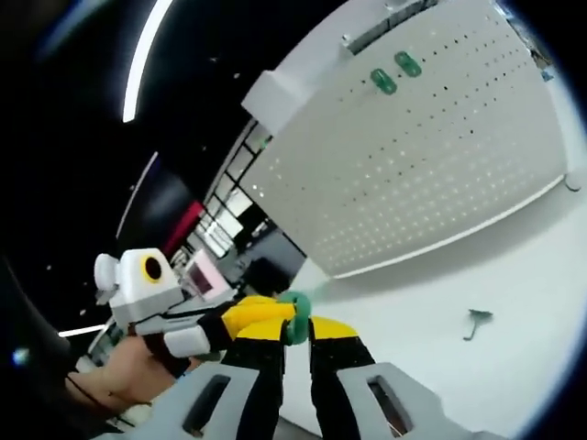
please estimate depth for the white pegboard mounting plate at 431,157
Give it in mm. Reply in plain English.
Looks like 241 mm.
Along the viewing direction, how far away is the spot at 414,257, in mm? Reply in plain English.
362 mm, roughly.
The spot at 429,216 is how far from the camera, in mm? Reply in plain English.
It's about 300 mm away.
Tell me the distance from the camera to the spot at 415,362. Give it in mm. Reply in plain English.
Somewhere near 188 mm.
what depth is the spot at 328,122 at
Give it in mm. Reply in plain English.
Roughly 288 mm.
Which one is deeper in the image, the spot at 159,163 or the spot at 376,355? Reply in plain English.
Looks like the spot at 159,163.
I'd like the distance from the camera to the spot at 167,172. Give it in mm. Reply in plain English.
It's about 609 mm away.
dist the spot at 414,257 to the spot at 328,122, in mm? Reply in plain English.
Somewhere around 320 mm.
